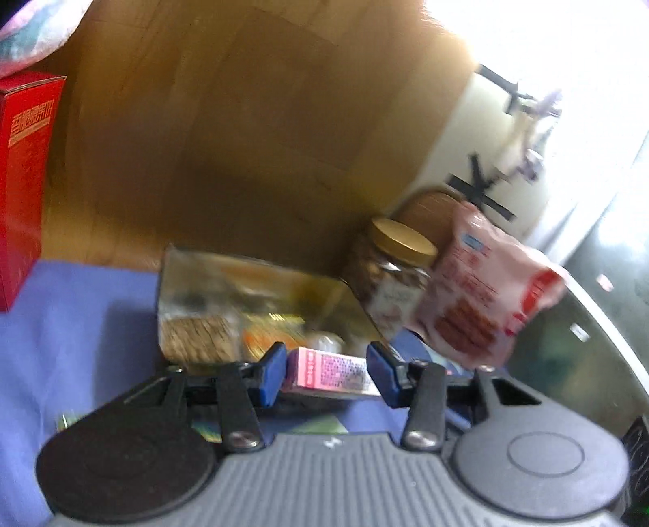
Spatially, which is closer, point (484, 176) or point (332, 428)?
point (332, 428)

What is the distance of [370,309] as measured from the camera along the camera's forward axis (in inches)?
14.59

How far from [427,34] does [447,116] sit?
0.110 metres

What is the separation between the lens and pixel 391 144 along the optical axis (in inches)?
12.72

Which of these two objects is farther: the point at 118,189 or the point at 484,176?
the point at 484,176

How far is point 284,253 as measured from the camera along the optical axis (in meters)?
0.393

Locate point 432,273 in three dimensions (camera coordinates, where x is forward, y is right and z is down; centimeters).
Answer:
(47.5, 16.2, -0.9)

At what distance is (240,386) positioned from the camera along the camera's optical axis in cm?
8.3

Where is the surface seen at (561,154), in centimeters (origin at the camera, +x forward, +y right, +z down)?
(45.3, 47.3, -25.7)

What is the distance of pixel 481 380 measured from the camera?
0.081 metres

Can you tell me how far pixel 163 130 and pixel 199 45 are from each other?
9.2 cm

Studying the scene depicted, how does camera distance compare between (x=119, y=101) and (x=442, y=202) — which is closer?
(x=119, y=101)

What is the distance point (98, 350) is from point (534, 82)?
2.146 feet

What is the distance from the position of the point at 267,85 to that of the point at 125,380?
0.295 meters

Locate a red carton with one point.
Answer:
(24, 182)

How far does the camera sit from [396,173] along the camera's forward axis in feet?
1.162

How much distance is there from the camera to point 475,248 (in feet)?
1.385

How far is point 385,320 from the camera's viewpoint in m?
0.383
